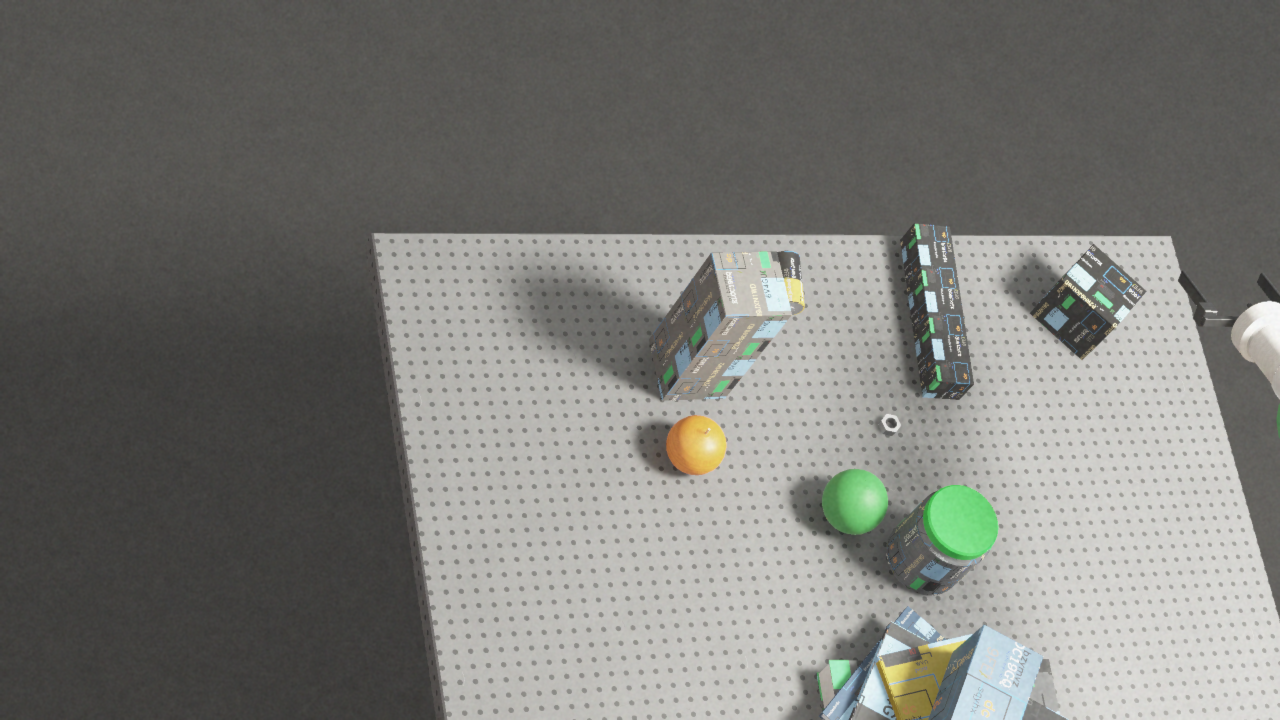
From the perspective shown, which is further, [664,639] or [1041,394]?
[1041,394]

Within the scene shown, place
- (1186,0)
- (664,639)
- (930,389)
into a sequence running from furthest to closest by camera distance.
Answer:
1. (1186,0)
2. (930,389)
3. (664,639)

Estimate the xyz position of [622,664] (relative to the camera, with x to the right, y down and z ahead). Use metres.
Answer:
(-0.017, 0.294, 2.716)

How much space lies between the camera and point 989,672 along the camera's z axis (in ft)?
8.79

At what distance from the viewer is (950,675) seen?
2723 mm

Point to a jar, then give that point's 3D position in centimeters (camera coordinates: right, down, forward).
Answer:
[942, 540], at (29.8, 17.8, 277.3)

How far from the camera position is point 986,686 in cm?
267.0

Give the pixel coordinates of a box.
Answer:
(1088,302)

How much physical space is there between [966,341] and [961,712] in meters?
0.48

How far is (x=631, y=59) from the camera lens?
419.9 cm

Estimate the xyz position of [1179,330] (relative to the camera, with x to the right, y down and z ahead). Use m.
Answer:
(0.599, -0.033, 3.125)

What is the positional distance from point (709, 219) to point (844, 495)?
1.35m

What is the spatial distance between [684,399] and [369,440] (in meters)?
0.99

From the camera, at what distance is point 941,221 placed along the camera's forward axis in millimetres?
4251

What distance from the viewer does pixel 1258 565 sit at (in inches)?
118.70

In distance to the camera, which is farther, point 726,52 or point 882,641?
point 726,52

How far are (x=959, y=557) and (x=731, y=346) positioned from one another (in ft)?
1.01

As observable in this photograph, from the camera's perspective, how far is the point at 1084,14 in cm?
453.4

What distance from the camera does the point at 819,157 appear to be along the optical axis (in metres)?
4.23
